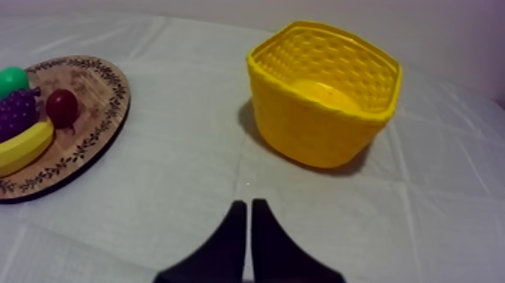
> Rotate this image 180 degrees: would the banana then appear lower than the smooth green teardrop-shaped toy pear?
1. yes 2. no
2
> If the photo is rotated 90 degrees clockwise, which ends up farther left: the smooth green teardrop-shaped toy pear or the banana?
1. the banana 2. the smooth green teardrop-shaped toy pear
1
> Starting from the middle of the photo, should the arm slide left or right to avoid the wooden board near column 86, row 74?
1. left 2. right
2
